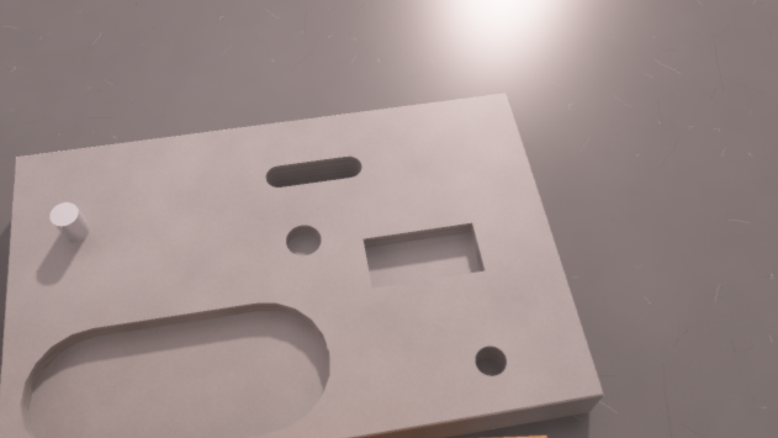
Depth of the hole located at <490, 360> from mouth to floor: 1.2cm
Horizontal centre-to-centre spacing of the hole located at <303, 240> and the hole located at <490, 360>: 7.9cm
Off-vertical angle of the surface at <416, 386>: 90°
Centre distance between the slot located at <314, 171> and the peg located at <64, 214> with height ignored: 8.8cm
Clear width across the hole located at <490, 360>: 1.1cm
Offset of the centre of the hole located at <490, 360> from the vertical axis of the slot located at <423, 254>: 4.6cm
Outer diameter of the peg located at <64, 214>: 1.0cm
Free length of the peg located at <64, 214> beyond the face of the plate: 1.1cm
